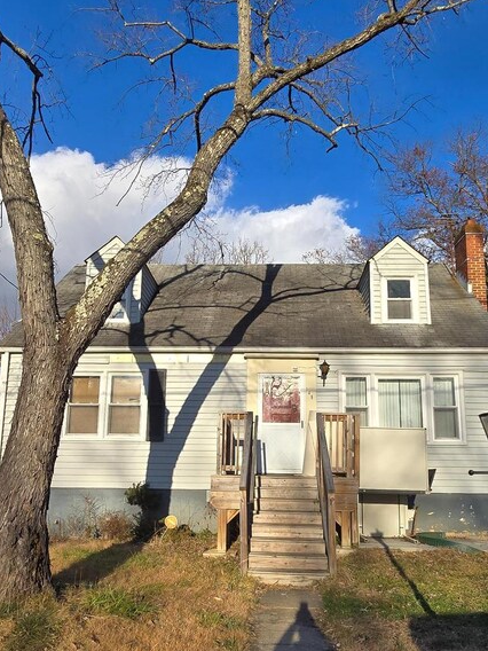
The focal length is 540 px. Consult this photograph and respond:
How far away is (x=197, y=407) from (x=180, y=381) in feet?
2.34

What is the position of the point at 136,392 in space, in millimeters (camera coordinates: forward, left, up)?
(12119, 2409, -1527)

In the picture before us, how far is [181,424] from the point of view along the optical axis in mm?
11891

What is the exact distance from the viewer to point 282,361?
12.0 m

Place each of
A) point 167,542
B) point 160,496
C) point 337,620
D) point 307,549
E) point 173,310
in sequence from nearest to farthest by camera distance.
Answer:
1. point 337,620
2. point 307,549
3. point 167,542
4. point 160,496
5. point 173,310

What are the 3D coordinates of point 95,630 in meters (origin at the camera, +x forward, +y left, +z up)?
(4.74, 1.36, -2.79)

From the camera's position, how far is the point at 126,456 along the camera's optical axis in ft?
38.5

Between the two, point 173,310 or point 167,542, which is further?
point 173,310

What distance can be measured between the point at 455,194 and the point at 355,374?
13.5 meters

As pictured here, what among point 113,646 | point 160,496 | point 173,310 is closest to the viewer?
point 113,646

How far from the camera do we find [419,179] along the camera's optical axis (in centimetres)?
2347

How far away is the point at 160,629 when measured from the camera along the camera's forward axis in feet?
16.0

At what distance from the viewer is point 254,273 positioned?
15.5m

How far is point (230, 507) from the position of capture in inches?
355

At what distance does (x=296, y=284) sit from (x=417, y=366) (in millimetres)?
4285

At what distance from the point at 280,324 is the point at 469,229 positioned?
5.75 m

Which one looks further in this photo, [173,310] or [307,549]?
[173,310]

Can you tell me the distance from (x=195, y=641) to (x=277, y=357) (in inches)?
304

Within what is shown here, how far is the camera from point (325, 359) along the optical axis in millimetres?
12022

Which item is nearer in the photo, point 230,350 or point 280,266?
point 230,350

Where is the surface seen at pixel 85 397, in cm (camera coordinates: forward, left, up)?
(1215, 358, -163)

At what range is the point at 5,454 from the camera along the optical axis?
5490 millimetres

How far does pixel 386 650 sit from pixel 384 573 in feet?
10.2
